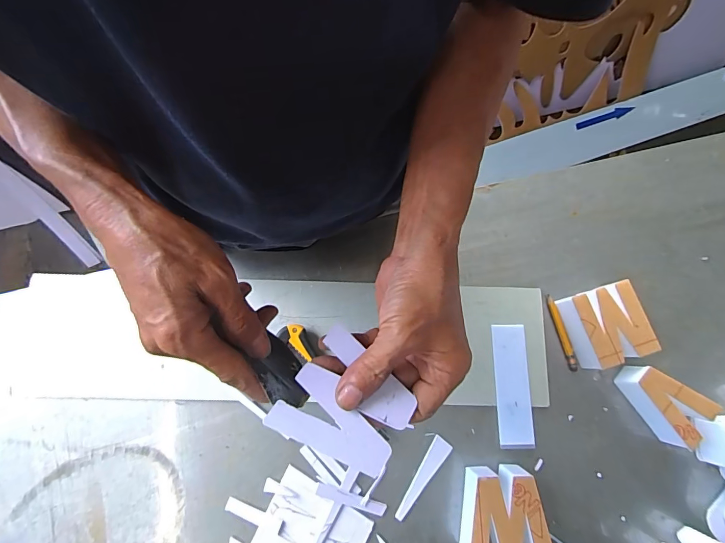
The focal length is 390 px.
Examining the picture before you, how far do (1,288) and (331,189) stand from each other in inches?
55.43

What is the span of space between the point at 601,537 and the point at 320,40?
0.546 m

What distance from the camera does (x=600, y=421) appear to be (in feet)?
1.492

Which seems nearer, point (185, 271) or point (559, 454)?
point (185, 271)

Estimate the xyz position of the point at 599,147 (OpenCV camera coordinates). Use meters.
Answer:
(0.831, -0.435, 1.385)

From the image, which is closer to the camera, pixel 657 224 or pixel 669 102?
pixel 657 224

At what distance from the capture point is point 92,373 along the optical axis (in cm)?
44.8

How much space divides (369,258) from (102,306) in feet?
1.066

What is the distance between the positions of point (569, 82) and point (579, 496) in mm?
1298

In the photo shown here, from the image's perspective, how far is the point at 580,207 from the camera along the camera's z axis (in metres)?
0.518

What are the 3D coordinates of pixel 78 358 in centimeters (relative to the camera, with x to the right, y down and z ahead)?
(-32.8, 10.1, 45.2)

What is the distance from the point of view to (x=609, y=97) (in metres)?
1.327

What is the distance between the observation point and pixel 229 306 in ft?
0.812

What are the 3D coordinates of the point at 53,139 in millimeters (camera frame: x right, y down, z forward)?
(-187, -80, 237)

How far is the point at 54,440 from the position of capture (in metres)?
0.432

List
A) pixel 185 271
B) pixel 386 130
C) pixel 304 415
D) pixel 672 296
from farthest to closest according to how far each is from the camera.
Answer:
1. pixel 672 296
2. pixel 386 130
3. pixel 304 415
4. pixel 185 271

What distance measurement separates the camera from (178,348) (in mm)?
228

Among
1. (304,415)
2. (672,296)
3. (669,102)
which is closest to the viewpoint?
(304,415)

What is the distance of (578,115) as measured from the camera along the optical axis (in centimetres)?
134.8

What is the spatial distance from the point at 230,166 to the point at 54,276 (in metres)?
0.350

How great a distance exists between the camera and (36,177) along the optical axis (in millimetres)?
1106

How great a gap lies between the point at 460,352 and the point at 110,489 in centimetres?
41.3

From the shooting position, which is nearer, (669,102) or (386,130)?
(386,130)
